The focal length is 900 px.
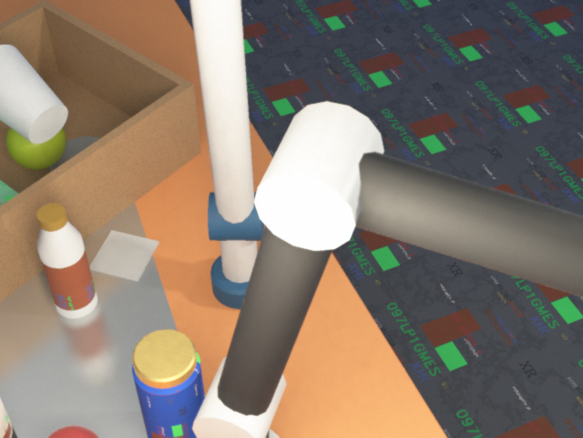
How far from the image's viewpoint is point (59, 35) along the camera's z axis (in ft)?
4.29

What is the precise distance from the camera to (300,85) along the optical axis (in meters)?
2.58

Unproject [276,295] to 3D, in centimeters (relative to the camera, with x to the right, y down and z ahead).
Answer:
(-1.1, 5.5, 64.9)

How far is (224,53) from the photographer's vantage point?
0.77 metres

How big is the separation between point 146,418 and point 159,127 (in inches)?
16.26

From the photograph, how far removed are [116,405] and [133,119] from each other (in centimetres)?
35.3

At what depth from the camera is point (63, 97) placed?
4.391 ft

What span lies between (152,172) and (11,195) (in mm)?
185

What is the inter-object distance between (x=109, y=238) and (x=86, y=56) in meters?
0.30

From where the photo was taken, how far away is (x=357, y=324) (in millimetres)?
1057

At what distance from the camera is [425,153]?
2.38 metres

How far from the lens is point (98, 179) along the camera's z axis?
1115 millimetres

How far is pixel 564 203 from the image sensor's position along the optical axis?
88.80 inches

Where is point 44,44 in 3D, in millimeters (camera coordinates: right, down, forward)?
(-361, -255, 1328)

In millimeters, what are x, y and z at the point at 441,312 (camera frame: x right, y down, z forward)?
(336, 209, 2025)

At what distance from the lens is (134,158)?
1.15m
